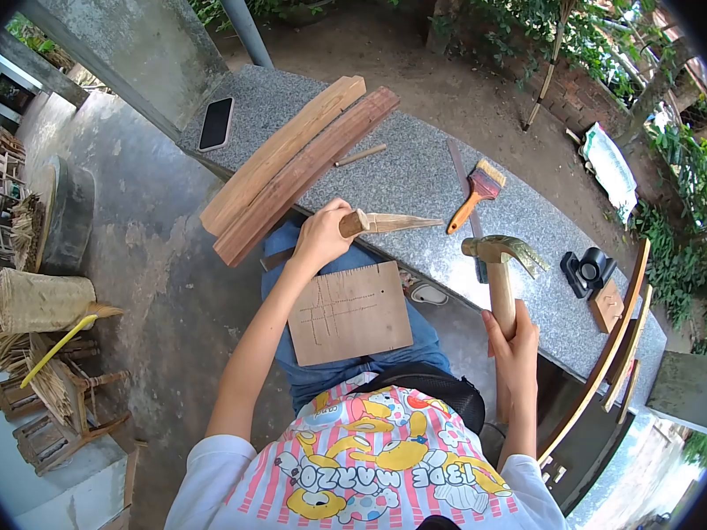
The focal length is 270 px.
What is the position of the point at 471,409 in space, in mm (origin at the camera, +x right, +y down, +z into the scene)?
(186, 223, 349)

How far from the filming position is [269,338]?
0.367 m

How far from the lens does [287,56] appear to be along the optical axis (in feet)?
5.437

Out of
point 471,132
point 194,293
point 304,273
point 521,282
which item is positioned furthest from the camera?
point 471,132

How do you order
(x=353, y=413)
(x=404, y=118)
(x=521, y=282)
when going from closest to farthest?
(x=353, y=413), (x=521, y=282), (x=404, y=118)

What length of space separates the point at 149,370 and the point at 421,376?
1.409 meters

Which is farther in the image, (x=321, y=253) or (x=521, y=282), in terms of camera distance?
(x=521, y=282)

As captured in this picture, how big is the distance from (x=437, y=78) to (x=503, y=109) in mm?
557

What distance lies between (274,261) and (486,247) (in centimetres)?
37.1

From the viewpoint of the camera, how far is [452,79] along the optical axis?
1587 mm

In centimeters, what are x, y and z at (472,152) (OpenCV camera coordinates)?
(25.3, -24.0, 50.0)

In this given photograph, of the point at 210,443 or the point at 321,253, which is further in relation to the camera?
the point at 321,253

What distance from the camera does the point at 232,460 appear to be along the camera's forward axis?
220 mm

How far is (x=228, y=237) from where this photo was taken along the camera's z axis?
46.1cm

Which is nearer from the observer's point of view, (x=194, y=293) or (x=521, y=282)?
(x=521, y=282)

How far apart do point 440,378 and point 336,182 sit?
39.4cm

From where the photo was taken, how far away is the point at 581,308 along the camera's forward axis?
44.9cm

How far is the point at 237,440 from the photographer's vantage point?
250 mm

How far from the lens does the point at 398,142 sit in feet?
1.658

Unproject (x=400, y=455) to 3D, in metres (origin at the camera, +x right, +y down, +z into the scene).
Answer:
(0.050, 0.194, 0.223)

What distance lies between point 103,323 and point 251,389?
1545 millimetres

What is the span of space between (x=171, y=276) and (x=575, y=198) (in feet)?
8.697

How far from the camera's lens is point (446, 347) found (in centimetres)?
105.7
